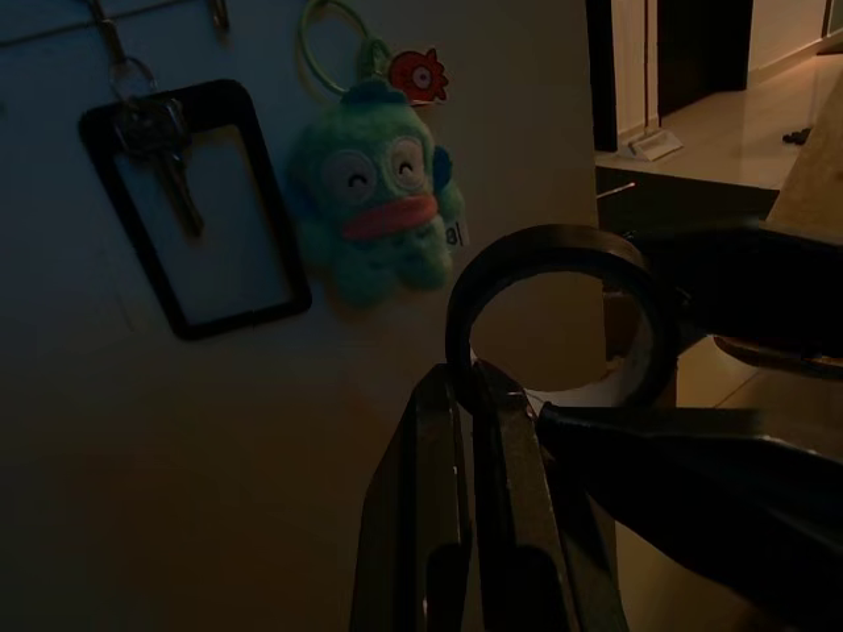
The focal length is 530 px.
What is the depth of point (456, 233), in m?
0.28
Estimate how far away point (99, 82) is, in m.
0.20
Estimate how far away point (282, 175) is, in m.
0.24
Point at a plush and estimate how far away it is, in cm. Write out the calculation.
Position in the image: (376, 194)
Opposite edges: (347, 92), (397, 285)
Size in pixels = sqrt((397 - 347)**2 + (285 - 92)**2) = 199 px
Real size ~ 9.0 cm
Distance from the camera = focal length * real size / size in pixels = 530 * 9.0 / 199 = 24.0 cm
